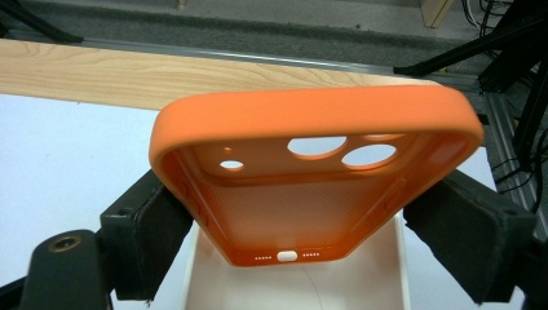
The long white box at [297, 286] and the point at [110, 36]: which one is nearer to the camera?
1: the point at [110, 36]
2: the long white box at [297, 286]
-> 2: the long white box at [297, 286]
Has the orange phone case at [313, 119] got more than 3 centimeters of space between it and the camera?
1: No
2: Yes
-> 2: Yes
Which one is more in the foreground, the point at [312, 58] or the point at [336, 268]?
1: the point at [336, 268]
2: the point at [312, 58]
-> 1: the point at [336, 268]
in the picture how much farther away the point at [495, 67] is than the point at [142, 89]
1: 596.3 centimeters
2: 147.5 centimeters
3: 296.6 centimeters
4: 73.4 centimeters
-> 4: 73.4 centimeters
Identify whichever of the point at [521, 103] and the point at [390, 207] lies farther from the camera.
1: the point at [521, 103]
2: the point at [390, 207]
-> 1: the point at [521, 103]
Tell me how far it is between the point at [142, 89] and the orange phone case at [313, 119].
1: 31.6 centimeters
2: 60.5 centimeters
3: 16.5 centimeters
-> 1: 31.6 centimeters
